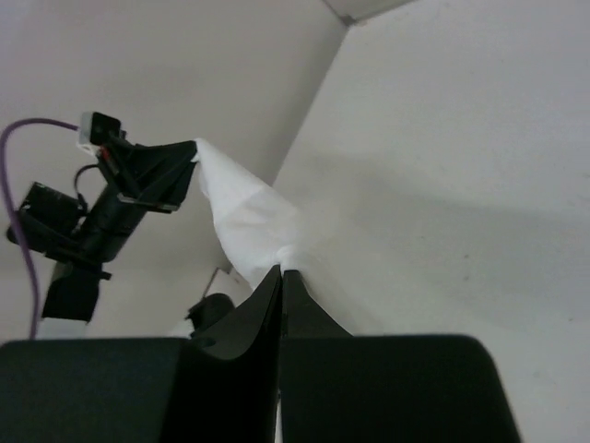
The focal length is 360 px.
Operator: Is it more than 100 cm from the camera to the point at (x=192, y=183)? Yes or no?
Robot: no
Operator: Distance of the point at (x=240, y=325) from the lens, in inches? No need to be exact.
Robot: about 3 in
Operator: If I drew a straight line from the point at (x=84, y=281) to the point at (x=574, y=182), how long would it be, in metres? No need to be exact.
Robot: about 0.58 m
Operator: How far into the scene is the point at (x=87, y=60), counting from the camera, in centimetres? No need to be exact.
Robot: about 67 cm
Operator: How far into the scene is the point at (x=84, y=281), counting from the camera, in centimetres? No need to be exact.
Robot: about 45 cm
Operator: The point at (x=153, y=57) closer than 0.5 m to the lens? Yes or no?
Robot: no
